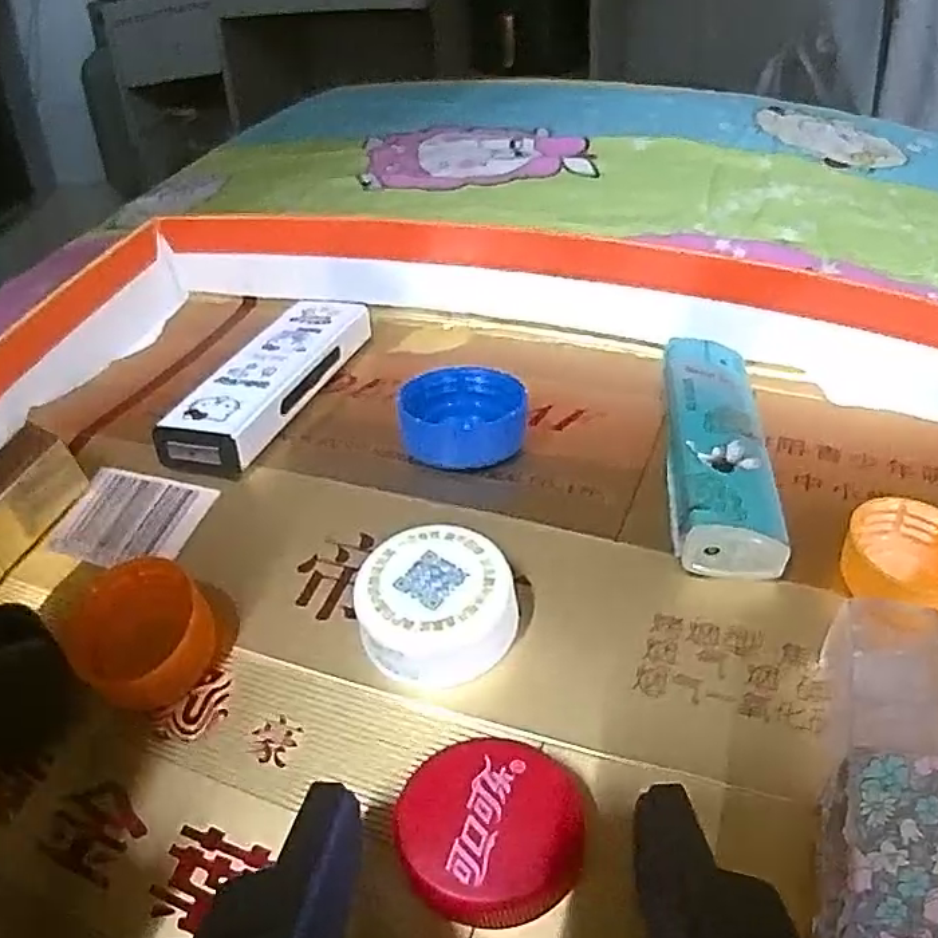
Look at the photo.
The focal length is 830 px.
> Tell me the width of the white cap at (433, 588) in the real world.
It's about 2.9 cm across.
> More than 5 cm wide: is that true of the red cap at (492, 819)?
No
